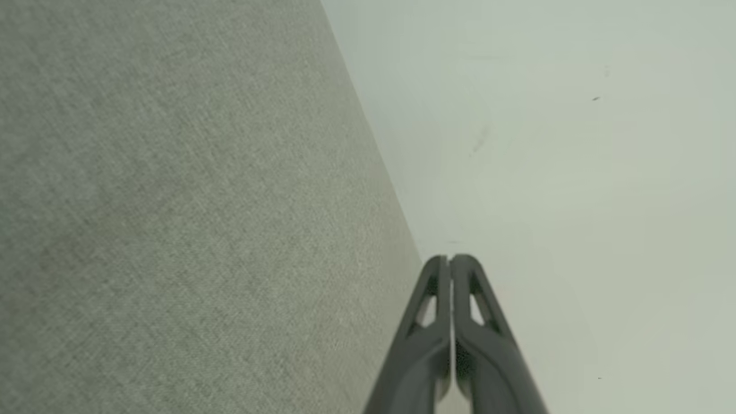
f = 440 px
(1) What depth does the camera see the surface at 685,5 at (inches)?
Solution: 17.3 in
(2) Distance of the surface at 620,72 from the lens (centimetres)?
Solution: 49.8 cm
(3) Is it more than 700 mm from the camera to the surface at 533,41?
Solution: Nope
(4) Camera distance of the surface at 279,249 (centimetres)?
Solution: 21.0 cm
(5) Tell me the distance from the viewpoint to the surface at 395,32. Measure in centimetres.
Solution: 54.9 cm
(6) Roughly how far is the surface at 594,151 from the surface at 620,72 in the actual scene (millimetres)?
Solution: 109 mm
